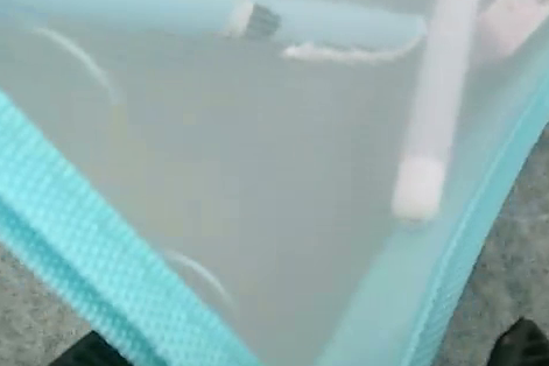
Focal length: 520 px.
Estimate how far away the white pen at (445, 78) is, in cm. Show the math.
True span ≈ 1.5 cm
Edges: (418, 73), (464, 82)
Span in the image = √((464 - 418)² + (82 - 73)²) = 47 px
Depth = focal length × true span / span in the image = 520 × 1.5 / 47 = 16.6 cm
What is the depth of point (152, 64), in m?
0.15
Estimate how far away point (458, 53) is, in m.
0.17
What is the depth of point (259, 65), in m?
0.16
